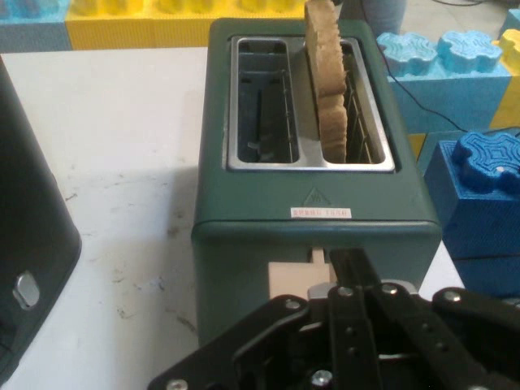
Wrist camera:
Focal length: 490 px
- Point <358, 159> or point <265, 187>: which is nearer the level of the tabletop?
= point <358, 159>
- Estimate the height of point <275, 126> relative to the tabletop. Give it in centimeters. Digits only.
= 9.3
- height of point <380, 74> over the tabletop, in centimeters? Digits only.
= 16.3
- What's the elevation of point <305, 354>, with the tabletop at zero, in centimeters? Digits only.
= 21.7
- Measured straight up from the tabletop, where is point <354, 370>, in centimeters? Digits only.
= 24.9
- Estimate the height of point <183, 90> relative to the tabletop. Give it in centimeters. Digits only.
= 0.0
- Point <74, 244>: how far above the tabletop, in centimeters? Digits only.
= 2.2
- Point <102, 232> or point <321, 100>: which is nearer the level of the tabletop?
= point <102, 232>
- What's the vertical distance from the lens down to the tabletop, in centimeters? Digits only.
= 34.6
